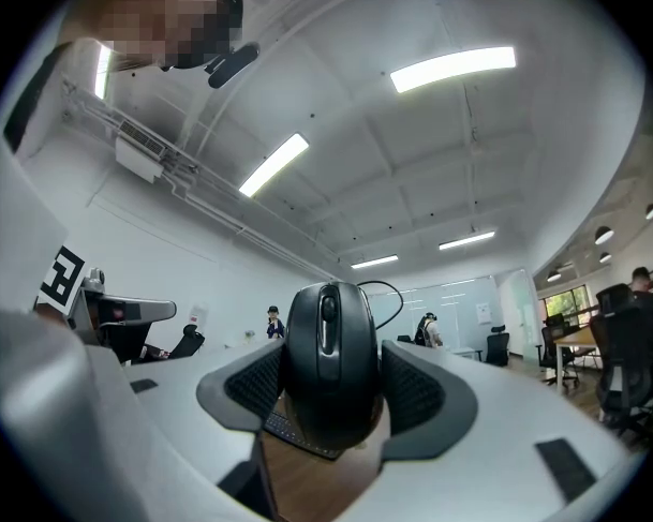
1. From the camera, how far is pixel (203, 294)?
[A] 8ft
[B] 5ft
A
2. How far away does pixel (282, 173) sit from the point where this was shot?
[A] 9ft
[B] 3ft
[C] 6ft
[D] 16ft
A
3. the depth at pixel (258, 154)?
[A] 17ft
[B] 4ft
[C] 8ft
[D] 2ft
C
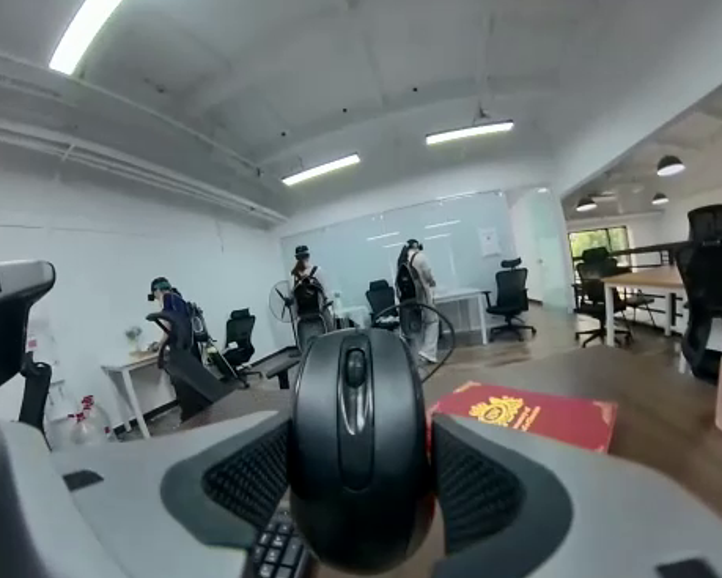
4. From the camera, how far is pixel (266, 194)?
[A] 31ft
[B] 8ft
[C] 15ft
C
5. How far away does pixel (417, 254) sit from the point where this was shot?
[A] 9ft
[B] 6ft
A
6. the depth at pixel (573, 345)?
[A] 5ft
[B] 7ft
B
